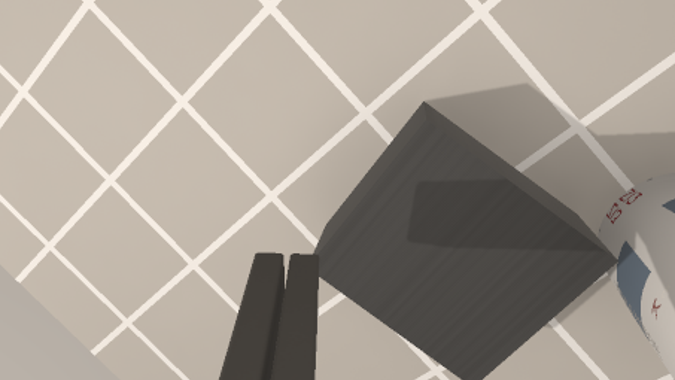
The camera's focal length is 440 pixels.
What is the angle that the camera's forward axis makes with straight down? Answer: 22 deg
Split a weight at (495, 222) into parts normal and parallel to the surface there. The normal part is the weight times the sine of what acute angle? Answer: 90 deg
